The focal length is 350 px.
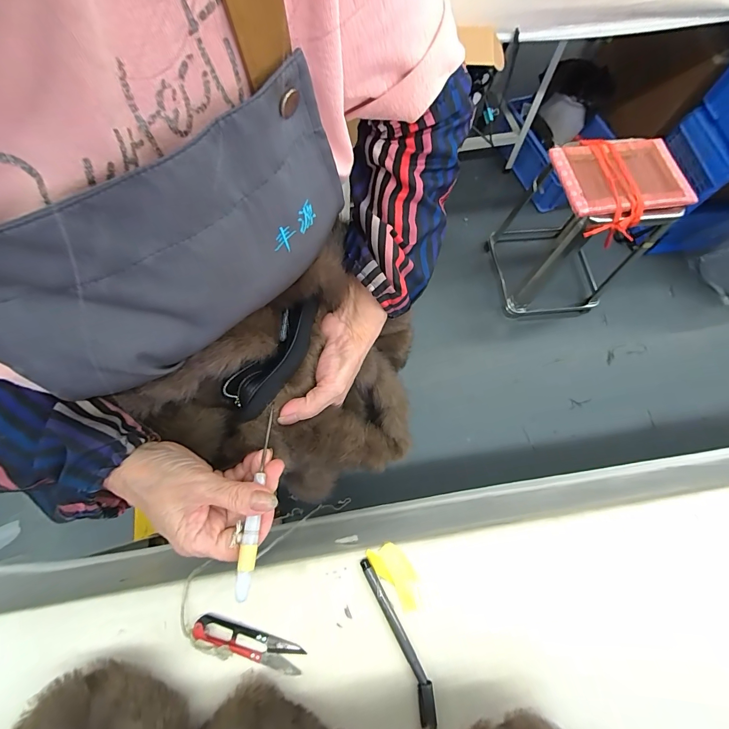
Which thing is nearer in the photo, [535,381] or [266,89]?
[266,89]

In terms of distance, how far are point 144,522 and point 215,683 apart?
1072 millimetres

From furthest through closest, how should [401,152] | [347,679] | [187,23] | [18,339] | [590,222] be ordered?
1. [590,222]
2. [347,679]
3. [401,152]
4. [18,339]
5. [187,23]

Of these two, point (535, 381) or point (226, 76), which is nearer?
point (226, 76)

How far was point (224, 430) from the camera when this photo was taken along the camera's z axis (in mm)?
313

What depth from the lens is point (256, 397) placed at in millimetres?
291

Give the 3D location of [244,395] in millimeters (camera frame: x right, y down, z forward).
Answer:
(-101, 26, 299)

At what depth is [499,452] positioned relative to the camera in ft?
3.987

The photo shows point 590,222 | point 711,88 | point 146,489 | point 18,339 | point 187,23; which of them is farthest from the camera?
point 711,88

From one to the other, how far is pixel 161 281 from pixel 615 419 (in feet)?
5.049

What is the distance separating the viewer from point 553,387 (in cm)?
133.9

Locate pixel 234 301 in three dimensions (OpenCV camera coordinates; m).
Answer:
(-0.083, -0.040, 0.226)

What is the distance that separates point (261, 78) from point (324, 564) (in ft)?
1.292

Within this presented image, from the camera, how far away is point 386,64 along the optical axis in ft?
0.743

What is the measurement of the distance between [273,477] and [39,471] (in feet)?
0.489

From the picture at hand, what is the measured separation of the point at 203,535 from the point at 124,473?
6.9 cm

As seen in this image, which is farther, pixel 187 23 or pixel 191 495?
pixel 191 495

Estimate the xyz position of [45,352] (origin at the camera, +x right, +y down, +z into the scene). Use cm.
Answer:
(-18.0, -0.7, 19.9)

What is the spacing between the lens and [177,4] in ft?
0.470

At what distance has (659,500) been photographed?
0.403 meters

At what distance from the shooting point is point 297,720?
0.299m

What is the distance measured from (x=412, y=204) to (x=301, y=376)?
0.170 m

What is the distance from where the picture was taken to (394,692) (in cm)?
33.3
